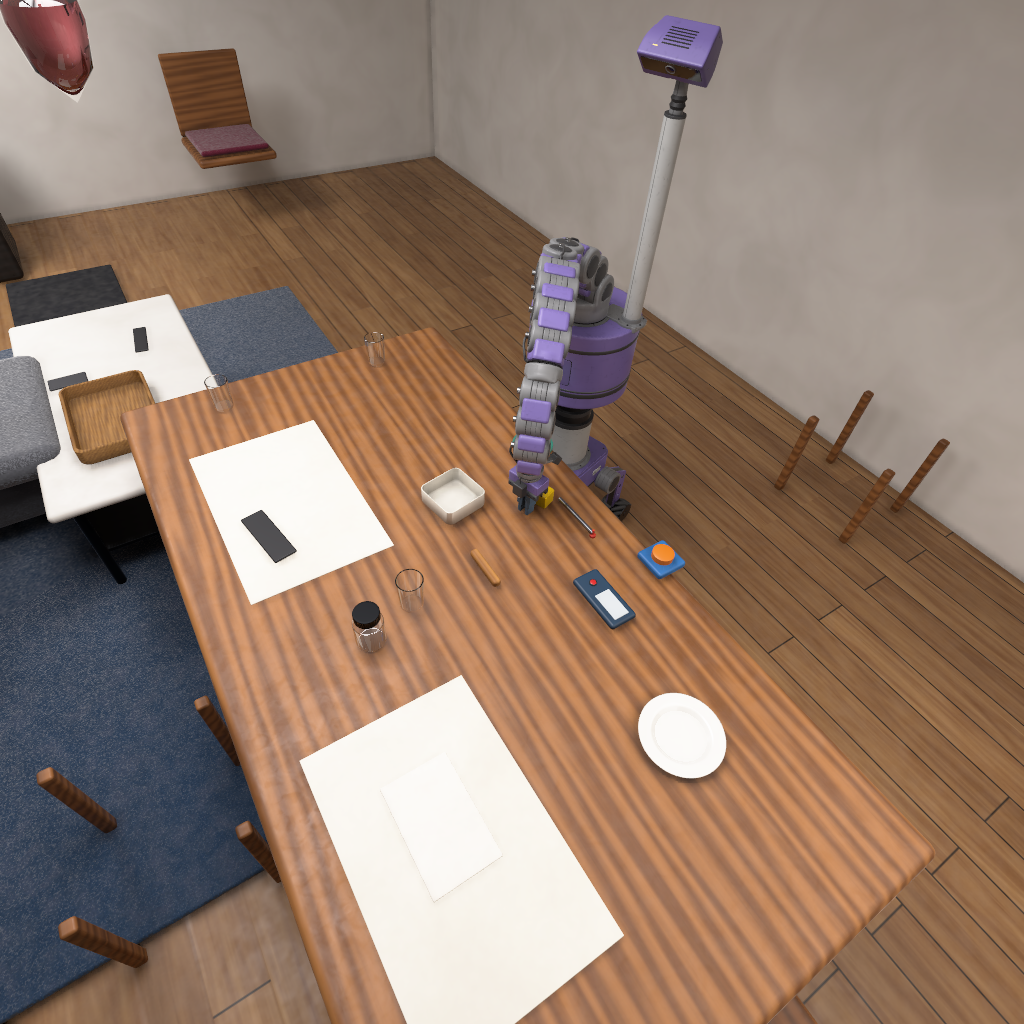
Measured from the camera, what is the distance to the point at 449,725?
51.33 inches

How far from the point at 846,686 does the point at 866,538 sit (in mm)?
774

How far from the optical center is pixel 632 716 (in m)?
1.343

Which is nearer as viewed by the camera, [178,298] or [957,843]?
[957,843]

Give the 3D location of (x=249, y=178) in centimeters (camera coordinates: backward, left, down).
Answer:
(-479.1, 196.9, -250.2)

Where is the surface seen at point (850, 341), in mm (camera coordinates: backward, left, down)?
(-2870, -1521, -766)

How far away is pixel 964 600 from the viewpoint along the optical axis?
2.535 metres

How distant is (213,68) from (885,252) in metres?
4.070

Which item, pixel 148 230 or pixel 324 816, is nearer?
pixel 324 816

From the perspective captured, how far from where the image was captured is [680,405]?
3.287 meters

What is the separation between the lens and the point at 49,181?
4.171m

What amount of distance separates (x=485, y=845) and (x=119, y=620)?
5.657 ft

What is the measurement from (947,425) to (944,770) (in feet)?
4.552

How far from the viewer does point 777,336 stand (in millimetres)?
3188

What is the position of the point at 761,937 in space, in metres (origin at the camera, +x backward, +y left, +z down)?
(-1.087, -0.425, 0.724)

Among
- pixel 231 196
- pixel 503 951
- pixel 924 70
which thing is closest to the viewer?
pixel 503 951

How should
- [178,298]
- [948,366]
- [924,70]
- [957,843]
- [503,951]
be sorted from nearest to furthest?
1. [503,951]
2. [957,843]
3. [924,70]
4. [948,366]
5. [178,298]

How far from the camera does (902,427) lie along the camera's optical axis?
2.811 metres

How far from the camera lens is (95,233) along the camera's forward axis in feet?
13.718

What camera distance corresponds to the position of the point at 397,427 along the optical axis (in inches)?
75.73

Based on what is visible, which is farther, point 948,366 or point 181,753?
point 948,366

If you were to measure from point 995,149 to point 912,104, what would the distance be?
1.152 ft

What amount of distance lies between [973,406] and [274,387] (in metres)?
2.631
